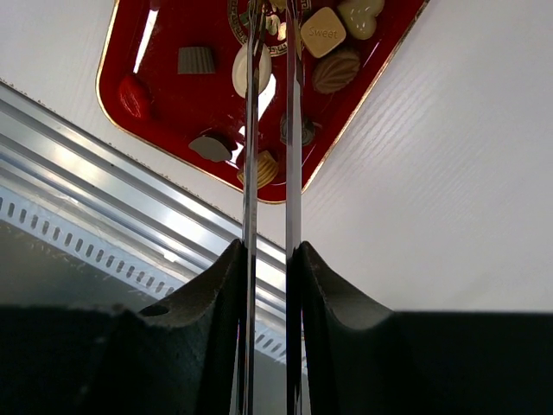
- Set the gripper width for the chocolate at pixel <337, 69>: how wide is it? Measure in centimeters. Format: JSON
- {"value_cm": 2.2}
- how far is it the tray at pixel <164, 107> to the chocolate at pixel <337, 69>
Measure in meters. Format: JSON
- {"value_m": 0.129}
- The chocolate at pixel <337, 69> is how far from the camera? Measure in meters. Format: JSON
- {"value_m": 0.217}
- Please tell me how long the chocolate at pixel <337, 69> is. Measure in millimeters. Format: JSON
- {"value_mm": 34}
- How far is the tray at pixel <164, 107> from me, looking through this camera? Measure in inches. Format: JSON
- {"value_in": 10.0}
